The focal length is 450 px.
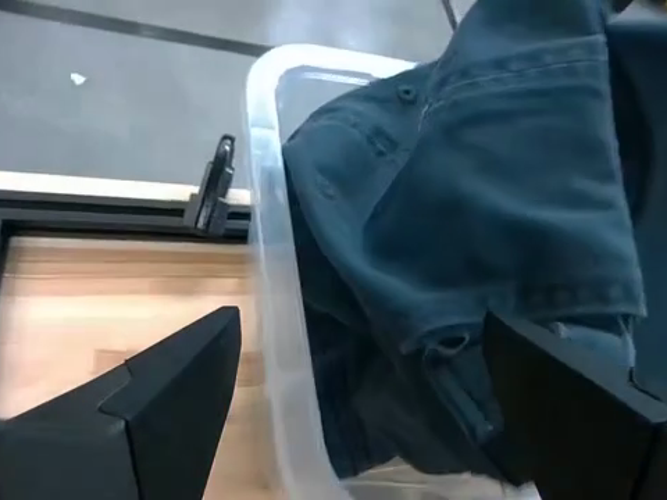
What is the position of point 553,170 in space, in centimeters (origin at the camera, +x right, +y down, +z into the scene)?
(6.9, -2.5, 14.2)

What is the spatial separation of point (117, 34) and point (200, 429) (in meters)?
1.867

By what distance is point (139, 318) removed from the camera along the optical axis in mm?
259

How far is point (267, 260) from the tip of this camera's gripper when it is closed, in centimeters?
6.6

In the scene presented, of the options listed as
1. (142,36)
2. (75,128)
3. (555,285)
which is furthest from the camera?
(142,36)

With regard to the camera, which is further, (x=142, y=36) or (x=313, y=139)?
(x=142, y=36)

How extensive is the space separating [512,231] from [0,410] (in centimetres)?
24.5

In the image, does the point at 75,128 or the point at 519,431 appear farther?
the point at 75,128

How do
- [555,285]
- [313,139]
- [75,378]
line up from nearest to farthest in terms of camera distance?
[555,285], [313,139], [75,378]

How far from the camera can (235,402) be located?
0.825 ft

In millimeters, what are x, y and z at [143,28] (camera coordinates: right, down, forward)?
(-701, -818, 1650)

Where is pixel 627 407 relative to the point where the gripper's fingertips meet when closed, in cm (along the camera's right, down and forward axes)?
(3.3, 0.2, -4.6)

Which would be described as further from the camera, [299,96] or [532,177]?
[299,96]

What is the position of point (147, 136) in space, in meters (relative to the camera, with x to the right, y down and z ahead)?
(-0.585, -0.357, 1.411)

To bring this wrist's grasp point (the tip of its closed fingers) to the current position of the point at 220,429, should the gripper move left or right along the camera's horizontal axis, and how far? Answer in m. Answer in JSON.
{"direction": "left", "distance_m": 0.032}

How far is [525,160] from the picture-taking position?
0.145 m

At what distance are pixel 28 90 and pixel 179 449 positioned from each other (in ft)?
5.417

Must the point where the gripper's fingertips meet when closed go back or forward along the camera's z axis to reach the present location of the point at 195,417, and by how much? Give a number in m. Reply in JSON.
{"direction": "back", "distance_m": 0.033}

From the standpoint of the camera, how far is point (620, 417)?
0.065 meters

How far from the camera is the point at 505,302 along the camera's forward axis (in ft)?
0.452

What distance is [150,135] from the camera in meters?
1.419

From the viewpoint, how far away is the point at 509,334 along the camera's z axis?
0.312 ft

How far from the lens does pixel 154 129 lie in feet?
4.710

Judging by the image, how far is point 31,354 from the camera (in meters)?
0.232

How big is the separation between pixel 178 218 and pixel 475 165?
0.197 meters

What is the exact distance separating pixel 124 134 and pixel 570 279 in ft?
4.901

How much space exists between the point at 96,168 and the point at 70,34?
0.590 metres
